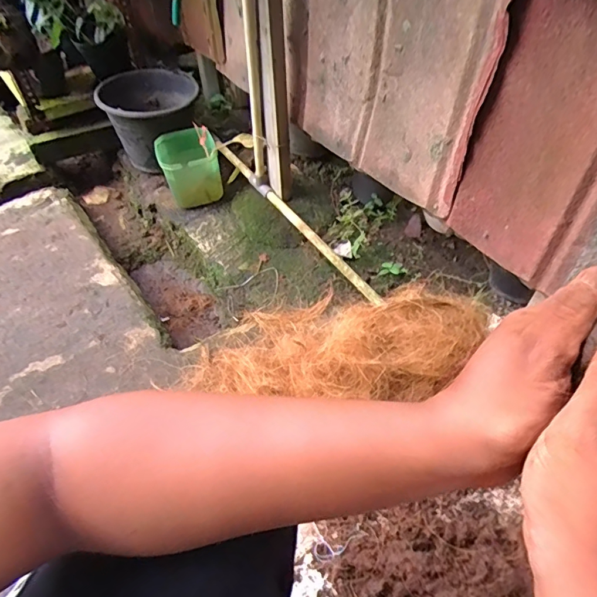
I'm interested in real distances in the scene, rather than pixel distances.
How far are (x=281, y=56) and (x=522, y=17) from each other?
476 mm

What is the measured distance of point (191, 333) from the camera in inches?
45.14

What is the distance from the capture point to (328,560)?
0.653 meters

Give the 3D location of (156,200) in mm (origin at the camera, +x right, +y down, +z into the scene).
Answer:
(-401, -278, 1276)

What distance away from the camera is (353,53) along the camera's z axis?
80.0 centimetres

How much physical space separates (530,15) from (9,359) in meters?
1.088

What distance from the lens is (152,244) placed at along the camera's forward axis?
1.320m

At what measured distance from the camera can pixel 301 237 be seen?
111.4cm

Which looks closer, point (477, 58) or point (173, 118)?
point (477, 58)

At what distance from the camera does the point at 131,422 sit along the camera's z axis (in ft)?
0.901

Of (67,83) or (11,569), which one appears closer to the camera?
(11,569)

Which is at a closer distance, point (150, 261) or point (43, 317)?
point (43, 317)

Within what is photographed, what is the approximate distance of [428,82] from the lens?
712mm

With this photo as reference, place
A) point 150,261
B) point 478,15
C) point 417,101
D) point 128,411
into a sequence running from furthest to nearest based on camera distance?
point 150,261, point 417,101, point 478,15, point 128,411

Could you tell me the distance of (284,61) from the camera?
2.944ft

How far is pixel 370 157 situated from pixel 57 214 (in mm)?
900

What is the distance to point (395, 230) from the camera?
1.131 metres

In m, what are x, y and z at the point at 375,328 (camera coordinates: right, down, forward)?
(0.136, 0.053, 0.797)

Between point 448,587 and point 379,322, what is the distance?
40.0 cm

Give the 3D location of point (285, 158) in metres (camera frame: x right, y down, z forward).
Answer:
(-0.029, -0.326, 1.046)

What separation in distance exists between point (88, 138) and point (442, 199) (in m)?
1.142

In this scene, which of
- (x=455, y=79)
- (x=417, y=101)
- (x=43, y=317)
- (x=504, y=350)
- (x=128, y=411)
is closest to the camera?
(x=504, y=350)

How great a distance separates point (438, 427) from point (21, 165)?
61.67 inches
